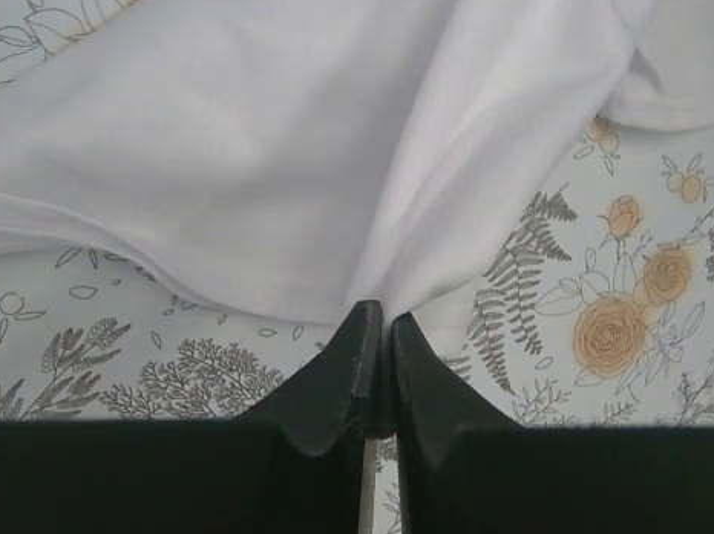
Relative to the camera, is the surface at x=688, y=205 nearer than the surface at x=347, y=39? Yes or no?
=> no
what is distance between the surface at x=347, y=39 and the surface at x=644, y=335
In inches, please.
=> 7.8 inches
Range to the surface at x=262, y=63? In inches, please.
=> 8.4 inches
The surface at x=138, y=242 or the surface at x=628, y=326, which one's closer?
=> the surface at x=138, y=242
For this image, determine the depth of the surface at x=644, y=335. In inches, please.
=> 11.3 inches
So how far away from us is the surface at x=475, y=407 in this picture? In inches, please.
=> 3.3 inches
